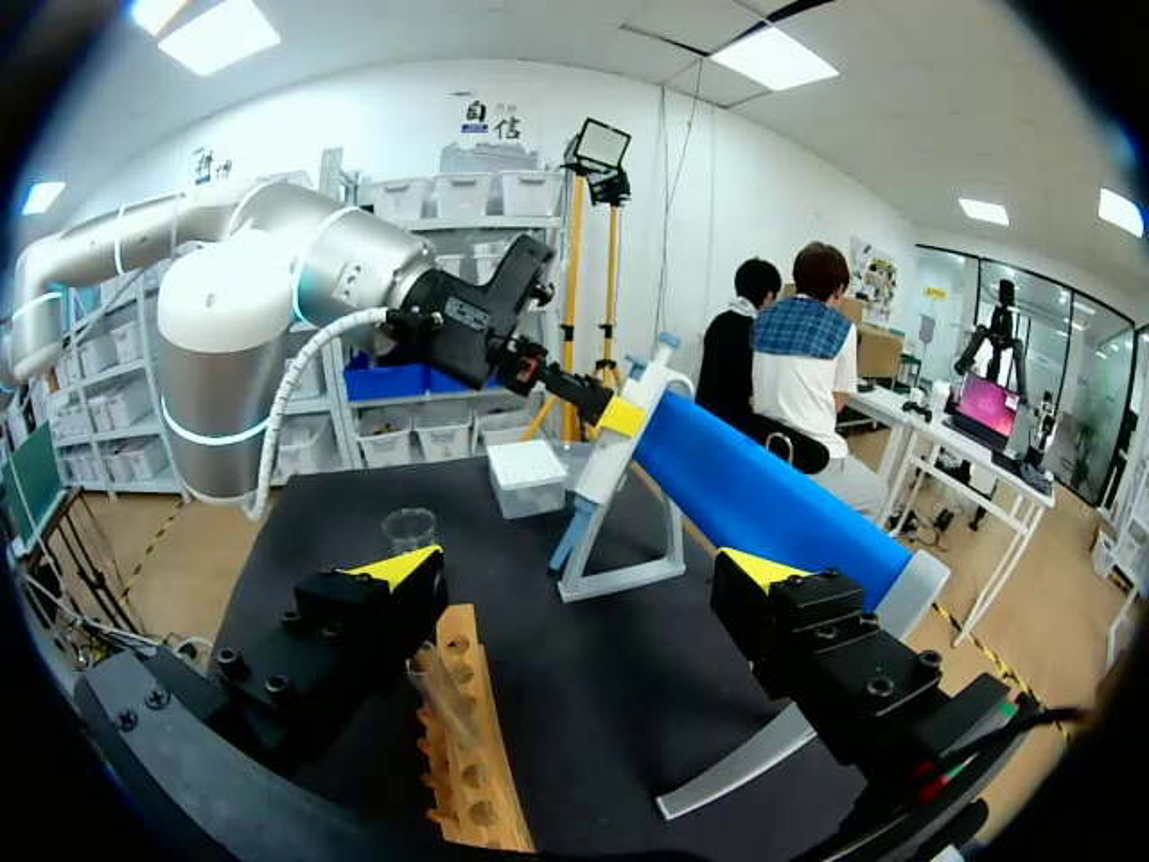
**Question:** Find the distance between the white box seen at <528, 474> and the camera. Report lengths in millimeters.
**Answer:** The depth is 565mm.

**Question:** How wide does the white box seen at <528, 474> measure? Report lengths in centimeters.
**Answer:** Approximately 10.8cm.

